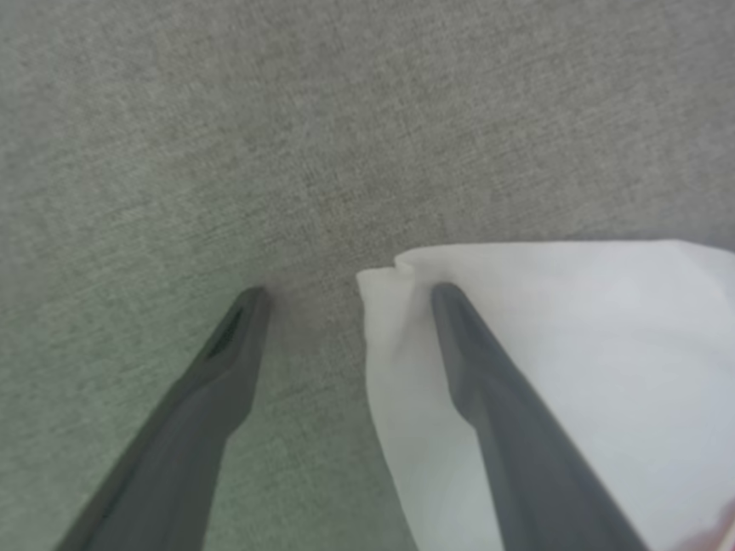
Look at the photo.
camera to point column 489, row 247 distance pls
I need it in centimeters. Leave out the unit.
10.3
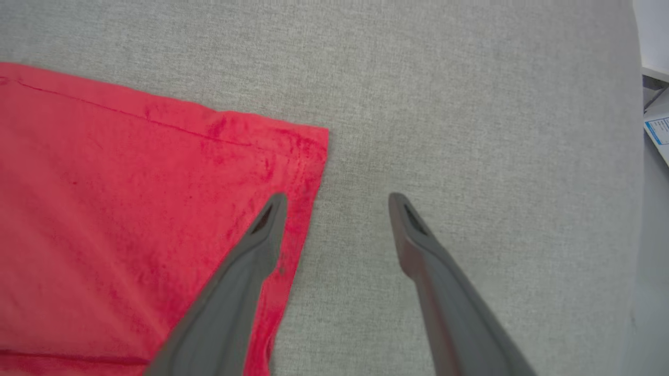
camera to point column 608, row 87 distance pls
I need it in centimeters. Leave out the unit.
19.6
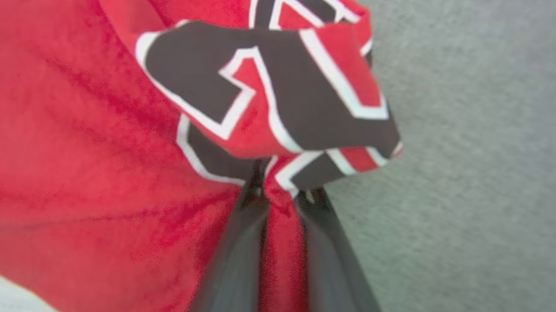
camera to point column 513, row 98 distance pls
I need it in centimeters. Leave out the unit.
10.5
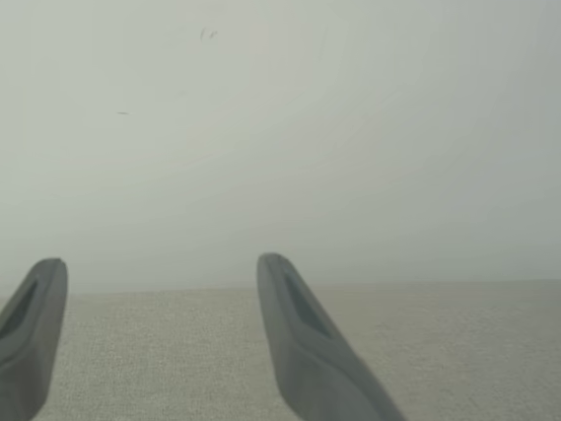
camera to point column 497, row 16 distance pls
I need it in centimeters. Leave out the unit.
65.0
